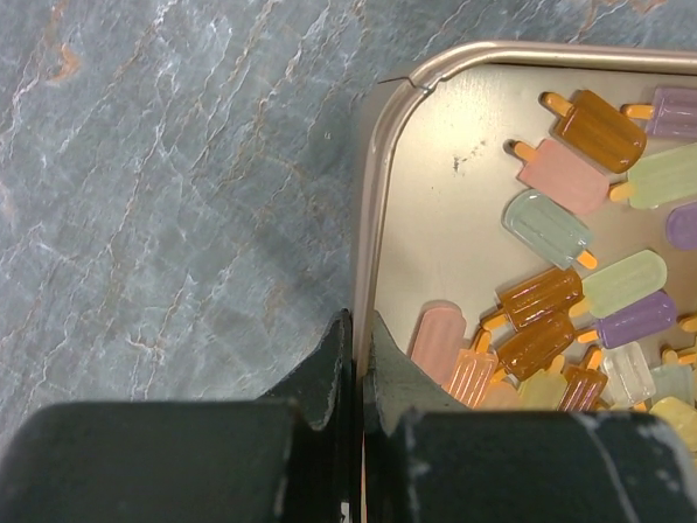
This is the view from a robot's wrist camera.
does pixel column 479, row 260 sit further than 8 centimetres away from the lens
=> yep
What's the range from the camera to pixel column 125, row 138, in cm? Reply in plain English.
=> The camera sees pixel column 125, row 138 at a depth of 21.9 centimetres.
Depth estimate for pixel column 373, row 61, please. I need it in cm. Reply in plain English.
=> The estimated depth of pixel column 373, row 61 from the camera is 19.4 centimetres.
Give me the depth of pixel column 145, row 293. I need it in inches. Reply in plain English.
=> The range from the camera to pixel column 145, row 293 is 9.1 inches.
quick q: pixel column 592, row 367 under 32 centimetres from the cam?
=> yep
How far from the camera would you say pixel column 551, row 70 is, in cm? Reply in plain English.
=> Pixel column 551, row 70 appears at a camera distance of 14.7 centimetres.
